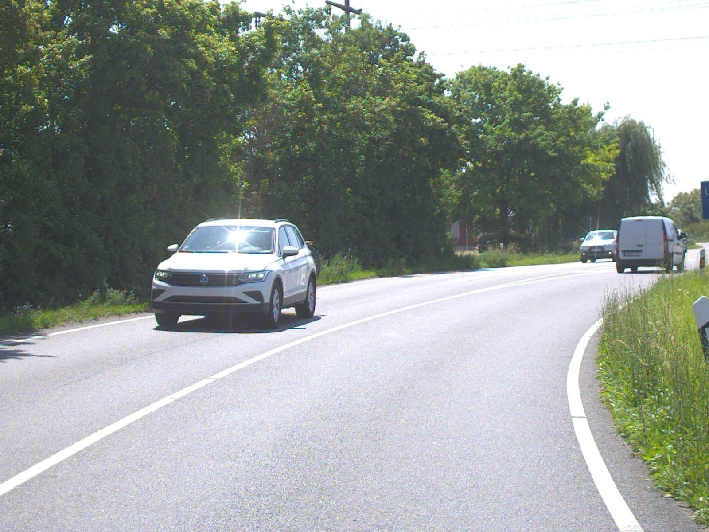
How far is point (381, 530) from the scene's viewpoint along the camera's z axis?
794cm

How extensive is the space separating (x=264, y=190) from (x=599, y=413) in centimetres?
2928

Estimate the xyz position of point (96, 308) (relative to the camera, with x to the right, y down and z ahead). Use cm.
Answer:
(-409, 67, 2408)

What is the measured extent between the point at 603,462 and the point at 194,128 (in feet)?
86.8

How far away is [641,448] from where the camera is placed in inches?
420

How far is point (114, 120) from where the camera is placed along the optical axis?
30698mm

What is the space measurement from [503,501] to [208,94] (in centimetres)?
2344

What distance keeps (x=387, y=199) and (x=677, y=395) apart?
1609 inches

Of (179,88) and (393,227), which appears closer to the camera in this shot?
(179,88)

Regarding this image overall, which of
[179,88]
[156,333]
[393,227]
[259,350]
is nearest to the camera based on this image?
[259,350]

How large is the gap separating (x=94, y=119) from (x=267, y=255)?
27.0 feet

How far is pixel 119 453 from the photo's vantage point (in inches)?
413

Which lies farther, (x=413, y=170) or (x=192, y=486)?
(x=413, y=170)

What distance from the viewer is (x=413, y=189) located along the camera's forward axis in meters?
54.7

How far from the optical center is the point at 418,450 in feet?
35.6

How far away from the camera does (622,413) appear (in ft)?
42.2

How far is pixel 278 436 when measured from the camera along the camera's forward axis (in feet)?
37.4

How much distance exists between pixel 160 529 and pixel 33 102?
1961 centimetres

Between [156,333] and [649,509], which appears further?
[156,333]

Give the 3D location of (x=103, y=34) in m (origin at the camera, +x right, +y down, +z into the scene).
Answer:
(-4.85, -4.45, 29.36)

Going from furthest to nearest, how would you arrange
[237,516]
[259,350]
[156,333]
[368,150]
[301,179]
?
[368,150], [301,179], [156,333], [259,350], [237,516]

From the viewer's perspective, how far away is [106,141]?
29877mm

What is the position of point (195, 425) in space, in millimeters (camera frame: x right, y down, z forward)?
(-1247, 1243, 11913)
